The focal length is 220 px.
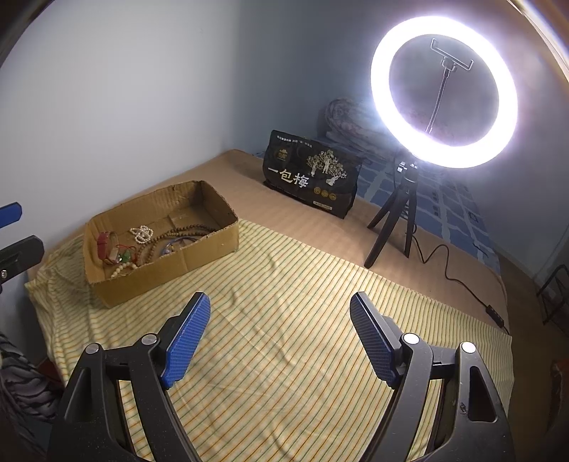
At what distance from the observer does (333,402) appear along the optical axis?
0.643 feet

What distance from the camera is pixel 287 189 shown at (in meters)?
0.528

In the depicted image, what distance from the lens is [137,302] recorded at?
26.4 cm

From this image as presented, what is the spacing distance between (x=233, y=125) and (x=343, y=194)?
0.451 metres

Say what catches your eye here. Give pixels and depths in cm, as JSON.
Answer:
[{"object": "shallow cardboard box", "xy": [213, 242], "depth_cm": 31.3}, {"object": "black snack bag", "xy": [313, 174], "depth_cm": 48.1}, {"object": "yellow striped cloth", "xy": [285, 320], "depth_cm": 28.0}, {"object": "tripod", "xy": [405, 195], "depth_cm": 33.5}]

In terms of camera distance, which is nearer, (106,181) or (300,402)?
(300,402)

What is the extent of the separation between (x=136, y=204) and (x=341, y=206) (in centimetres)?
43.0

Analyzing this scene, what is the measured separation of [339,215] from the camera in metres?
0.491

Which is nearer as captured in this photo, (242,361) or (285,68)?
(242,361)

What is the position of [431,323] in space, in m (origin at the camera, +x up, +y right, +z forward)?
(-0.147, 0.255, 0.281)

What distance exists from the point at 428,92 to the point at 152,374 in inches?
16.50

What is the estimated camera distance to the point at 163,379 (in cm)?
5.2

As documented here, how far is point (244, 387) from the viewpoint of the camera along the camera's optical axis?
0.205 meters

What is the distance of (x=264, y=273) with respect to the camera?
0.344 metres

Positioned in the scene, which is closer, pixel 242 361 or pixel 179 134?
pixel 242 361

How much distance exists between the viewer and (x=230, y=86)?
0.551 meters

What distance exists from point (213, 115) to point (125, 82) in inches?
11.99

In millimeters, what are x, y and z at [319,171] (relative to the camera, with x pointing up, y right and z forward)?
(145, 89, 469)
